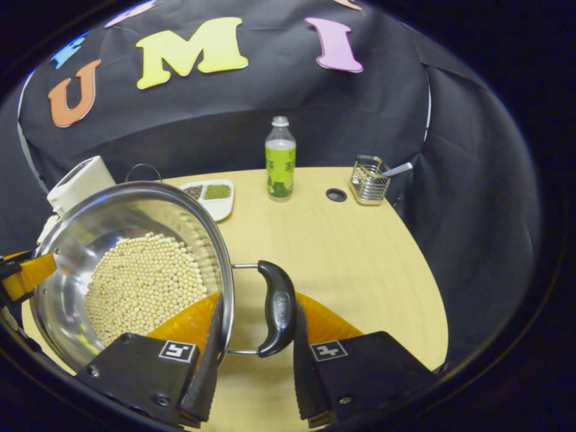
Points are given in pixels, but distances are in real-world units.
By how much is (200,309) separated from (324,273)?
0.848 ft

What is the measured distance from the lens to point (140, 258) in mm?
180

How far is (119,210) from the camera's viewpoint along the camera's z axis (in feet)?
0.581

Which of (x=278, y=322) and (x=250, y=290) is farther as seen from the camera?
(x=250, y=290)

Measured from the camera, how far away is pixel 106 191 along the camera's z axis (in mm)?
163

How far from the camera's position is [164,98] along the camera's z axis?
38.6cm

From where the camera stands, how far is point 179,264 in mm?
186

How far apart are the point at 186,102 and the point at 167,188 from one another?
46.5 centimetres

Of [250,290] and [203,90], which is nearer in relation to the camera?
[250,290]

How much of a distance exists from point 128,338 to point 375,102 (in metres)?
0.855

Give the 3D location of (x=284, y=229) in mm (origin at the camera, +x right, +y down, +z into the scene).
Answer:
(-8, 32, 398)

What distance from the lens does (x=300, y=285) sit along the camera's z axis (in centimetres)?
30.5

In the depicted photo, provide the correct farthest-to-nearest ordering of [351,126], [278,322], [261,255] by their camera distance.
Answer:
[351,126] → [261,255] → [278,322]

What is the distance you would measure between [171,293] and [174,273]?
0.086 feet

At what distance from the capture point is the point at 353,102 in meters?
0.547

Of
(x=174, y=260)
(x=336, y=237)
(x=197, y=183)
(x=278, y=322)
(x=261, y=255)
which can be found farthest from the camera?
(x=197, y=183)

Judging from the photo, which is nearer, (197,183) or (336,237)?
(336,237)

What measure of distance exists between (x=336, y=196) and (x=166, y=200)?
40.8cm

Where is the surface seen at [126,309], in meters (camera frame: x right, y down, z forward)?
(-0.170, 0.119, 0.131)

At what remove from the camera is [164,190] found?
17.4 cm

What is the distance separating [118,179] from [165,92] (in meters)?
0.417

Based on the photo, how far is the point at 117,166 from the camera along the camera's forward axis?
47.5 centimetres

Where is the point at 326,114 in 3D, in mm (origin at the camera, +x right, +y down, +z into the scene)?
(149, -389, 572)
